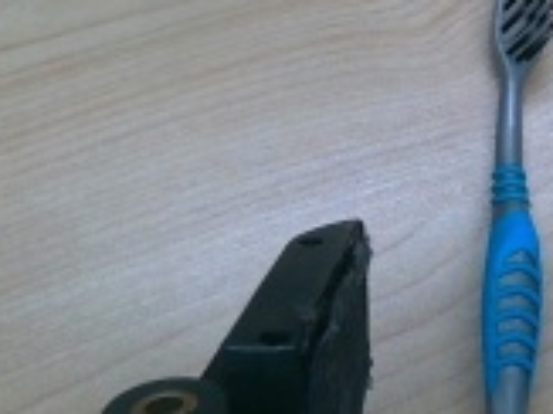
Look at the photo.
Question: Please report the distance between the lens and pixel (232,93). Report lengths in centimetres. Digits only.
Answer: 19.0

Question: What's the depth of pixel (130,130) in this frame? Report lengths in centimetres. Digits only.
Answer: 19.3

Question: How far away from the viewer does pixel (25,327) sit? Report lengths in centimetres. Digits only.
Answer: 18.2

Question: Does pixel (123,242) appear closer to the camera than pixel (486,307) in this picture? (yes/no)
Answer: No.

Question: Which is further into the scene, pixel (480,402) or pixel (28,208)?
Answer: pixel (28,208)

